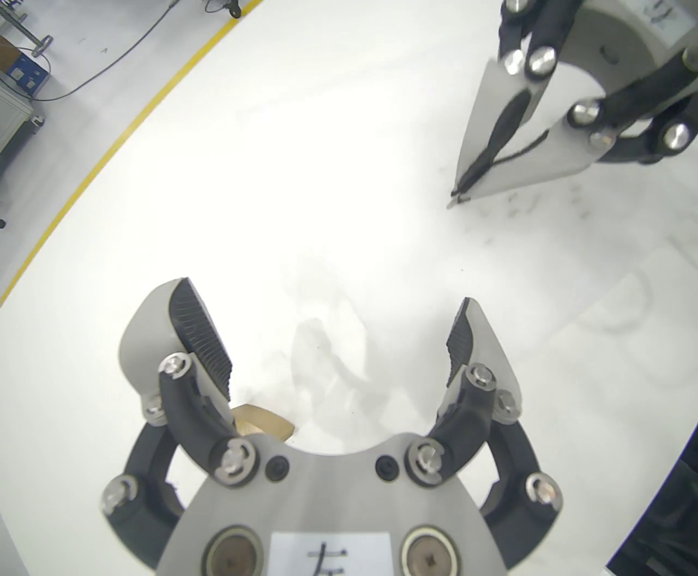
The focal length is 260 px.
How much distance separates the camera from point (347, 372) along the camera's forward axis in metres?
0.195

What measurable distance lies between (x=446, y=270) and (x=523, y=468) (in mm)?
144

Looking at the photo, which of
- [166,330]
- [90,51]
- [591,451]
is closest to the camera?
[166,330]

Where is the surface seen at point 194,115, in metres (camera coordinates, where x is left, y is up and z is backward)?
(0.166, 0.199, -0.290)

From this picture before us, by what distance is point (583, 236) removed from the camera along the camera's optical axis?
178 millimetres

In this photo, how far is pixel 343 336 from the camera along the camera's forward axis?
0.201 m

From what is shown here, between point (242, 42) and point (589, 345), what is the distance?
0.463 metres

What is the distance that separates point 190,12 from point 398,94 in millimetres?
2538

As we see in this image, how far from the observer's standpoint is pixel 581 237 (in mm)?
178

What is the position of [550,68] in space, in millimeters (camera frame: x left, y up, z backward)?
(-76, 79, -85)

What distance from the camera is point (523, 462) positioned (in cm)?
6.9

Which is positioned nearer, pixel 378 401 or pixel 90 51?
pixel 378 401

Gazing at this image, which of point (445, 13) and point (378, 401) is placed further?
point (445, 13)

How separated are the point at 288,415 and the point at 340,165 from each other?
214 millimetres

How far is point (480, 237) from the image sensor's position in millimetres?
194

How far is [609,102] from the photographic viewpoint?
0.254 feet

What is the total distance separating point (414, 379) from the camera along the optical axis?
0.184 m

